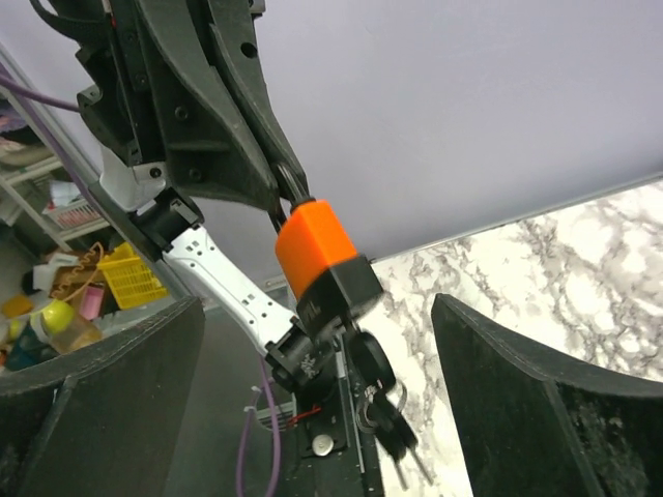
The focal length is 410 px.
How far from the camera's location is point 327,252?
0.448ft

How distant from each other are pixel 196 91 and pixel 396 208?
63.3 cm

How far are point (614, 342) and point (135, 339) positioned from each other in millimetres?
624

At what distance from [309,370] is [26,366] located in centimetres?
192.9

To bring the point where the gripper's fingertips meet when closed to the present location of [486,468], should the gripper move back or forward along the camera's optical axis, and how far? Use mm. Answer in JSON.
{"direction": "back", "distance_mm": 51}

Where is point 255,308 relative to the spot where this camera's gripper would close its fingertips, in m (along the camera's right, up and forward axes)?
(-0.097, -0.055, 0.383)

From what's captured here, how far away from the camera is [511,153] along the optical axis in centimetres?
73.2

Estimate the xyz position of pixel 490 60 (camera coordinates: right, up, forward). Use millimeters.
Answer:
(242, 295, 626)

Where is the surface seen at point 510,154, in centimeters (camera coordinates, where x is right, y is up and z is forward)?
(31.9, 17.4, 73.3)

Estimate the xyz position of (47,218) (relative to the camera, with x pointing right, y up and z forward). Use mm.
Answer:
(-1529, 169, 2142)

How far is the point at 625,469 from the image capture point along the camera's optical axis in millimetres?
56

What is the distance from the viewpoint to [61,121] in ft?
1.97

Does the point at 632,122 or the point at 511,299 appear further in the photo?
the point at 632,122

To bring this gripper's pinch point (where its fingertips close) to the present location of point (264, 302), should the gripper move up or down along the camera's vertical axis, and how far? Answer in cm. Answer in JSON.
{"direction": "down", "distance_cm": 4.9}

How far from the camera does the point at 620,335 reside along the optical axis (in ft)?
1.79

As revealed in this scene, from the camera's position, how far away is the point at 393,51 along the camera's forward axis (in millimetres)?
600

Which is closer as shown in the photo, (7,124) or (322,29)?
(322,29)

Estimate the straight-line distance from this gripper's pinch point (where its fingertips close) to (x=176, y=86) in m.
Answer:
0.13

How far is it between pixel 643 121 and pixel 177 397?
0.90 m

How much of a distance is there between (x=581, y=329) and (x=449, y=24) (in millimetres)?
478

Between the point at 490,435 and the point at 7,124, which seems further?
the point at 7,124

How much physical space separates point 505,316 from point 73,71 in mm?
728

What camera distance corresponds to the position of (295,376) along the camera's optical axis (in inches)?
20.42

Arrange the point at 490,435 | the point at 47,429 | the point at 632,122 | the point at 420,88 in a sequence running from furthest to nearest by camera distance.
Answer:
1. the point at 632,122
2. the point at 420,88
3. the point at 490,435
4. the point at 47,429

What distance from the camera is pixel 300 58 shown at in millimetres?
593

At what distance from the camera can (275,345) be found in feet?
1.71

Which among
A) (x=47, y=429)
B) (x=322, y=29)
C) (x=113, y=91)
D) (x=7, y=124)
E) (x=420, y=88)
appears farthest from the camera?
(x=7, y=124)
